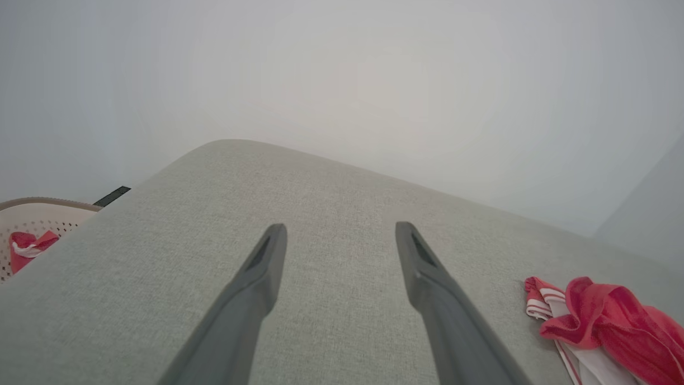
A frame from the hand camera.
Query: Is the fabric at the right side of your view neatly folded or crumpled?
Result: Crumpled
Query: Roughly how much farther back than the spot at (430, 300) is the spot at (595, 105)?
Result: around 50.9 centimeters
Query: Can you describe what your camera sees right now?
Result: Two grey gripper fingers reach out over a wide grey surface with a plain pale wall behind it. A crumpled red and white cloth lies on the right. On the left, a pale container with small holes holds another piece of red and white fabric.
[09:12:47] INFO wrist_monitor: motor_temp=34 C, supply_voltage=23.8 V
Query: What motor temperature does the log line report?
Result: The log line reports a motor temperature of 34 C.
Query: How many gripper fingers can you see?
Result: Two
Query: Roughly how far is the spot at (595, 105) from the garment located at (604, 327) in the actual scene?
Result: around 57.3 centimeters
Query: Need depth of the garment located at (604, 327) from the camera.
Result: around 23.8 centimeters
